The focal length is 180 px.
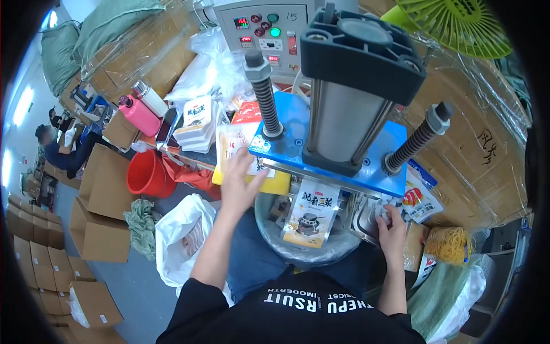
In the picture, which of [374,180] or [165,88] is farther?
[165,88]

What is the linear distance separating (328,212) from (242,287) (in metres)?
0.306

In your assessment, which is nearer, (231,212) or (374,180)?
(374,180)

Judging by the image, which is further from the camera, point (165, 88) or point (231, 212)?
point (165, 88)

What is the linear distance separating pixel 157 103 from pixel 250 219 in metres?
0.599

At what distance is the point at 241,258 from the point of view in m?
0.443

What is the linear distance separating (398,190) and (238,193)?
269mm

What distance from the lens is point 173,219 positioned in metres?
0.734

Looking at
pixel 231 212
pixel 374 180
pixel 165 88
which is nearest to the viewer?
pixel 374 180

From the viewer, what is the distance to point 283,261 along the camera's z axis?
495 mm

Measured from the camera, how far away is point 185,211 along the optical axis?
735 millimetres

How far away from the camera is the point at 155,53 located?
0.484 metres

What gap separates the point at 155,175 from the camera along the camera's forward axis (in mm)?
1033

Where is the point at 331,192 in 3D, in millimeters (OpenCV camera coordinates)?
(138, 53, 382)

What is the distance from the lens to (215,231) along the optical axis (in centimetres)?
31.0

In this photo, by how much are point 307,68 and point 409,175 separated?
1.094ft

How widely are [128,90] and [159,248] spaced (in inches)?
27.60

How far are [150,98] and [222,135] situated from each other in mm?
413

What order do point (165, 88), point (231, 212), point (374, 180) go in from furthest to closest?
1. point (165, 88)
2. point (231, 212)
3. point (374, 180)

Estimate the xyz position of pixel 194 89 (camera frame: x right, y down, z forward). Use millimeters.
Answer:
(-303, -317, 605)

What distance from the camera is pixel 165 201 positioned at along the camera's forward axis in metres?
1.262

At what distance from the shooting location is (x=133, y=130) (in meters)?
0.618

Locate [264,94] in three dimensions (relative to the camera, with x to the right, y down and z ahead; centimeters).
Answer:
(-0.7, -8.0, 17.6)
